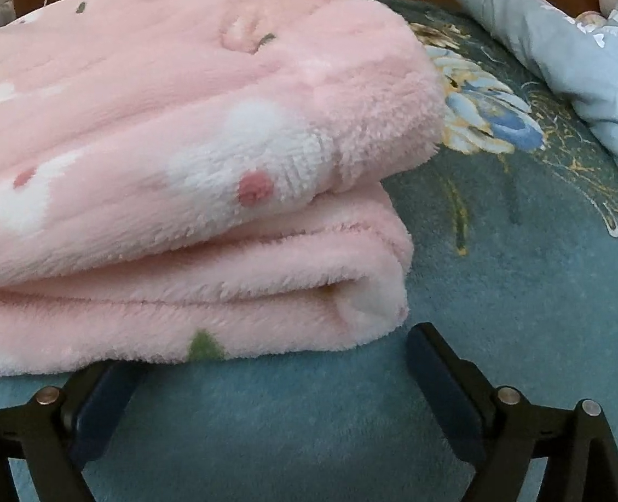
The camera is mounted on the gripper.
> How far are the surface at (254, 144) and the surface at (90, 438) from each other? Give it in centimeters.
approx. 8.0cm
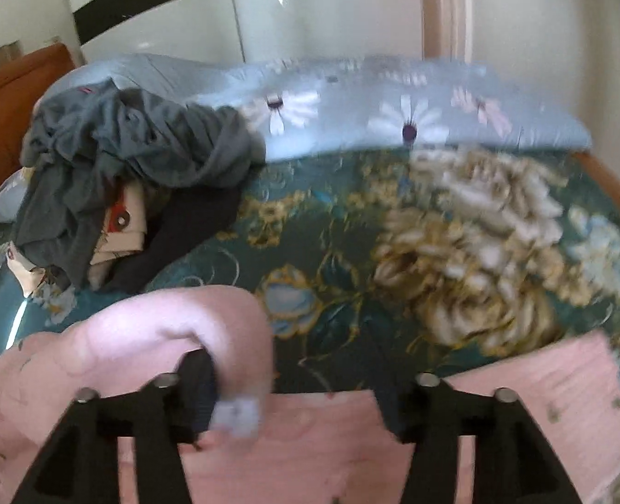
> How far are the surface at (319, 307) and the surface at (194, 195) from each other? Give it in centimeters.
approx. 23.2cm
